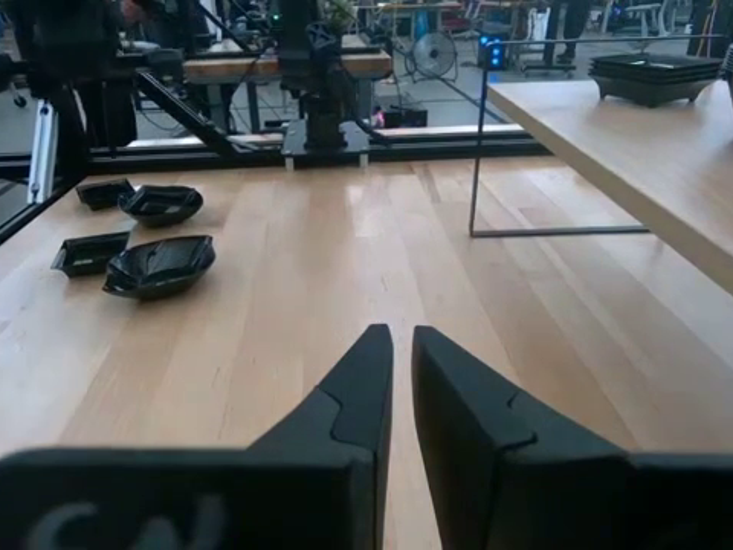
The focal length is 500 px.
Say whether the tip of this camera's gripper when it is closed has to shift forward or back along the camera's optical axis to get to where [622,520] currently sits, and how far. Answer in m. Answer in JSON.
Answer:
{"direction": "back", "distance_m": 0.071}

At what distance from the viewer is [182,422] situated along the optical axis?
30.7cm

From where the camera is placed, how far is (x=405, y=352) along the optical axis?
1.206ft

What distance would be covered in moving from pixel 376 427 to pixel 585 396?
30.1 centimetres

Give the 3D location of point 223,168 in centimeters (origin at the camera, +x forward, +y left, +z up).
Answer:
(73.8, 21.4, 15.9)

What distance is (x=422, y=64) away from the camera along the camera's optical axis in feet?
11.778

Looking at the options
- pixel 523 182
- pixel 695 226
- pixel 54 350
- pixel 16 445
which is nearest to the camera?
pixel 695 226

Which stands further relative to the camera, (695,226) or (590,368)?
(590,368)

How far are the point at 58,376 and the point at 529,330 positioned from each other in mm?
350

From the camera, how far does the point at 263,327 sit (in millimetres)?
394

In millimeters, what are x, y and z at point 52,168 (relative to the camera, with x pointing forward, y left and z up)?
(643, 416, 141)

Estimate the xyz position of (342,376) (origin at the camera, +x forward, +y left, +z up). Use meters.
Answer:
(0.079, 0.004, -0.016)

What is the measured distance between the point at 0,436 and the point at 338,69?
21.81 inches

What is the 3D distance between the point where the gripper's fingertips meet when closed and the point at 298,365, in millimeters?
256

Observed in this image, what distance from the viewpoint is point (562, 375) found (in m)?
0.342

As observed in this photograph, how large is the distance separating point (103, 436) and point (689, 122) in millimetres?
493

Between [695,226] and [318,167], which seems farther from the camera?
[318,167]

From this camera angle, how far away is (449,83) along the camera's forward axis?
3302 millimetres

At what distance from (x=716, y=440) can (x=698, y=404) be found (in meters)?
0.030

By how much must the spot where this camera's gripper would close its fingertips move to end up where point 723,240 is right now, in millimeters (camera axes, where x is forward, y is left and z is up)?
(109, -148, 34)

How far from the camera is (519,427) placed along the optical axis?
0.213 ft

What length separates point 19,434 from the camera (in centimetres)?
30.0

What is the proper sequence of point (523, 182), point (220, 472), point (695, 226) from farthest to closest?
point (523, 182), point (695, 226), point (220, 472)

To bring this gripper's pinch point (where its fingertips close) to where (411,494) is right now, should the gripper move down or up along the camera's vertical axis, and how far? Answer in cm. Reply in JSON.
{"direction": "down", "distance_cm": 9.7}

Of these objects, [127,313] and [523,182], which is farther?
[523,182]

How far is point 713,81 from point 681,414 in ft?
1.109

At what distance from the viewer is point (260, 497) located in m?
0.035
